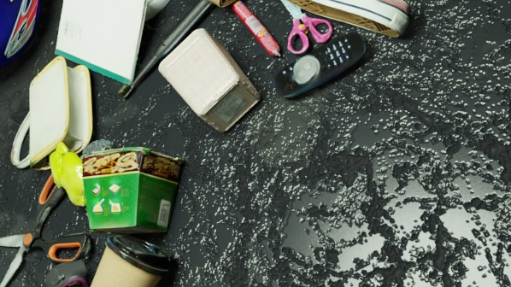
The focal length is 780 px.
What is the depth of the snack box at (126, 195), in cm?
108.7
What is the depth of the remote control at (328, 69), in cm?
105.6
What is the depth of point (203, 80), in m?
1.06
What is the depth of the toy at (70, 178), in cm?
116.9
